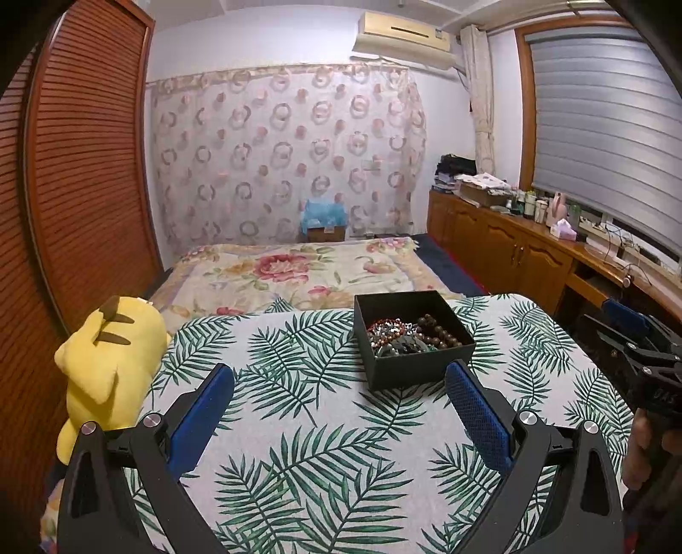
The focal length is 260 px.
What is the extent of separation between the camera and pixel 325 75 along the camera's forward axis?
1.567 meters

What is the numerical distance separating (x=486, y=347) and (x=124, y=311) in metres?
0.777

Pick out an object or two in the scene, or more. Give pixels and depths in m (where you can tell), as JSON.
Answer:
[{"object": "open black box", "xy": [420, 367], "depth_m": 0.277}, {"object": "floral cover", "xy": [299, 273], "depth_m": 1.193}, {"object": "slatted wardrobe", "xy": [85, 171]}, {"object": "yellow plush toy", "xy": [107, 362]}]

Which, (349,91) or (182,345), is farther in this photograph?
(349,91)

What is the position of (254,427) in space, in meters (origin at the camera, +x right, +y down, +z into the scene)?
(-0.092, 0.146, 0.241)

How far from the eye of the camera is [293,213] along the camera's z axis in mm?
2084

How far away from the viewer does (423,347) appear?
1.066ft

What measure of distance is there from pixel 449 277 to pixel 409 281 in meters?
0.220

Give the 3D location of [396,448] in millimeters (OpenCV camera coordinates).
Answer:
(55, 158, 223)

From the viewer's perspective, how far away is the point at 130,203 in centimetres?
82.6

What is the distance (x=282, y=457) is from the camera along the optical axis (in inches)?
8.41

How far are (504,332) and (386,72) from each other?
2.258 m

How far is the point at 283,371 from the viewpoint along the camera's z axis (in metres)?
0.316

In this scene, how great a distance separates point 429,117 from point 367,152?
0.691 m

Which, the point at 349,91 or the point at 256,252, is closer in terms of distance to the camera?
the point at 256,252

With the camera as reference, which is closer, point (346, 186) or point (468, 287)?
point (468, 287)

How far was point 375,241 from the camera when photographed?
1.501 metres

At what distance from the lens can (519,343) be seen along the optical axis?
1.140 feet
